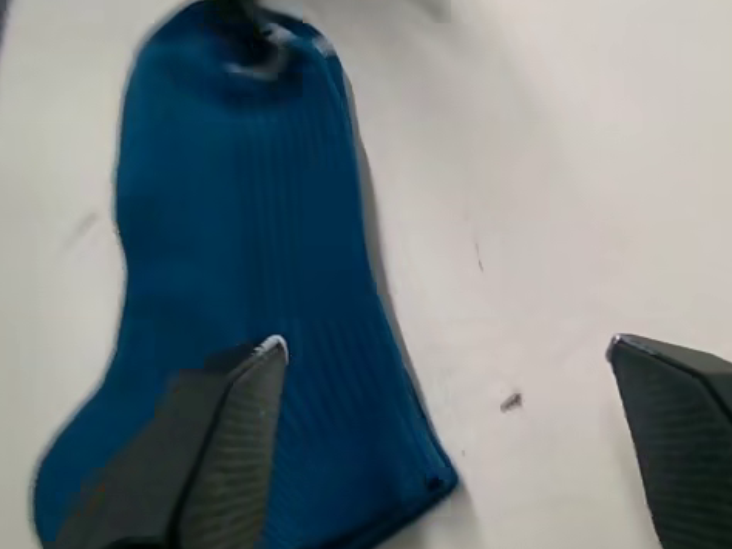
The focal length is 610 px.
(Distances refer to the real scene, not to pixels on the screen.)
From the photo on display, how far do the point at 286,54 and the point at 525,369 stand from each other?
139 mm

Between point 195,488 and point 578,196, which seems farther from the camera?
point 578,196

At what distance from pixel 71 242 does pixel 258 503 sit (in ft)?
0.491

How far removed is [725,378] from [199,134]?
0.177 metres

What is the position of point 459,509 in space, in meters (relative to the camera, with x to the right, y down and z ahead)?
(0.022, 0.057, 0.141)

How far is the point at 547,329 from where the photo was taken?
16.1 centimetres

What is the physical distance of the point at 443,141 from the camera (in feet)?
0.657

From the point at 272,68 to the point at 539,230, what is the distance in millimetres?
111

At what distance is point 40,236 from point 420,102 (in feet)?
0.448

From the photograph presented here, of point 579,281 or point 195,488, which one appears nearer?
point 195,488

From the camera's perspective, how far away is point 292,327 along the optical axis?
166mm

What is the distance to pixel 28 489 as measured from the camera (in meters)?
0.161

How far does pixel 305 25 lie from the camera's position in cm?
22.6

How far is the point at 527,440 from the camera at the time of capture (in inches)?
5.78

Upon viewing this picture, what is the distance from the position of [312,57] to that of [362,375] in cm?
11.9

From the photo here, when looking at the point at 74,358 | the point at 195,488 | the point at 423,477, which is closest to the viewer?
the point at 195,488

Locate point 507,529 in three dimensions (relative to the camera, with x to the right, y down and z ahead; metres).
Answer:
(0.033, 0.060, 0.137)

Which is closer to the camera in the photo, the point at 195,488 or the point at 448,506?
the point at 195,488

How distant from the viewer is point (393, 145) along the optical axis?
202mm

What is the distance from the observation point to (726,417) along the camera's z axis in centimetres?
6.7

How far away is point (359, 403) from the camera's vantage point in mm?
152

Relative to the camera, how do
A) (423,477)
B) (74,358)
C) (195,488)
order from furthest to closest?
(74,358) > (423,477) > (195,488)

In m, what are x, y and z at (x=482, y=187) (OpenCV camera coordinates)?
(0.036, -0.027, 0.189)
